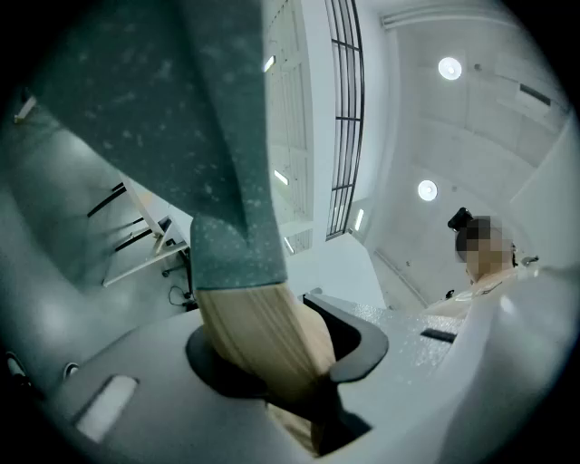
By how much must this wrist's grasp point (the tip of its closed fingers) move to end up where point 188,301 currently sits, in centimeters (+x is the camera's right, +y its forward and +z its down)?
(-107.4, 103.7, 69.1)

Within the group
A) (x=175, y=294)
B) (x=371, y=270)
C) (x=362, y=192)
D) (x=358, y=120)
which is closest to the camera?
(x=175, y=294)

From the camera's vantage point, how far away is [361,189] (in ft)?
11.439

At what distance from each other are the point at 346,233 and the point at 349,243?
1.278ft

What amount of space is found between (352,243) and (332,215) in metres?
1.030

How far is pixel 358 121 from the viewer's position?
215.9 centimetres

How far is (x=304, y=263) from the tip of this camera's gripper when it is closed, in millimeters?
3271

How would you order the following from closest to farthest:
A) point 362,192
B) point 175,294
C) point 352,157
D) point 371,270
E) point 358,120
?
1. point 175,294
2. point 358,120
3. point 352,157
4. point 371,270
5. point 362,192

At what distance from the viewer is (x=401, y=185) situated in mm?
3209

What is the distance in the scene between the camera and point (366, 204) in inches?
171.88

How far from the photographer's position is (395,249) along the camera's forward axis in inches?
170.30

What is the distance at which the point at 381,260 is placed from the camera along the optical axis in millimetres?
5117

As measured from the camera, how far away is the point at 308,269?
10.281ft

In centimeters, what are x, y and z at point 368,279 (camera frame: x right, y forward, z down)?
(186.1, 287.5, 116.2)

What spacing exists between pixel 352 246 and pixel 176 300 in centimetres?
383.8

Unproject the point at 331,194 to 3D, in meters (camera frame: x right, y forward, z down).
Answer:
(0.885, 2.794, -0.773)

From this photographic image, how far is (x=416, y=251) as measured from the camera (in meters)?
3.465

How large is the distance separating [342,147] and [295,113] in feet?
4.301

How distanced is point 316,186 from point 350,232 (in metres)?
2.385

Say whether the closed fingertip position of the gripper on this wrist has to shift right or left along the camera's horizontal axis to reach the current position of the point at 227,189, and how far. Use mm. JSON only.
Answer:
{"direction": "left", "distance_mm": 38}

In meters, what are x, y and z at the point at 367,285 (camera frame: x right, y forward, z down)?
(1.786, 2.774, 1.253)

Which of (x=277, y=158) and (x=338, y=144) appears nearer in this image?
(x=338, y=144)

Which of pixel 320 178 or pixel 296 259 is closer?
pixel 320 178

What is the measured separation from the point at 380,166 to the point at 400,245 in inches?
111.43

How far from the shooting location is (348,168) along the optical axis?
2767 mm

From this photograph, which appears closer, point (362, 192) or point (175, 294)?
point (175, 294)

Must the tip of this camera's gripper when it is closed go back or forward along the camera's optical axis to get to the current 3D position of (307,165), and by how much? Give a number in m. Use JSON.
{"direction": "forward", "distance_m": 2.823}
